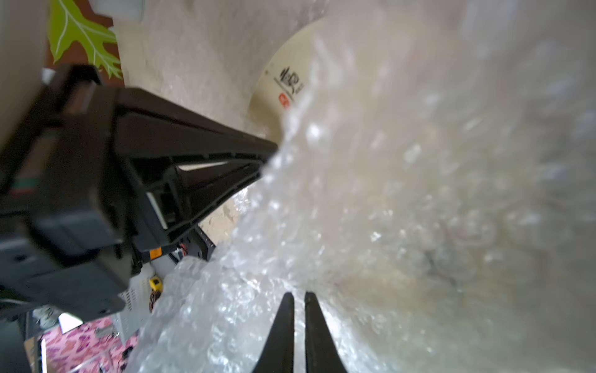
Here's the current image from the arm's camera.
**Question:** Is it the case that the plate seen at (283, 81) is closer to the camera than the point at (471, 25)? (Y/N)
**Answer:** N

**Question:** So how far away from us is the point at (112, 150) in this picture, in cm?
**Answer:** Estimated at 7.2 cm.

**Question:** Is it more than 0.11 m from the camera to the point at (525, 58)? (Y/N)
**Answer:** N

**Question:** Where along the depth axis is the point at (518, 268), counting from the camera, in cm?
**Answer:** Somewhere near 8.0 cm.

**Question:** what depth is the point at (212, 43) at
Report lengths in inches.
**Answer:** Maybe 7.3 in.

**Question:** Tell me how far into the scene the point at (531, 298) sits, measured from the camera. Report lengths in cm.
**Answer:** Estimated at 7.9 cm.

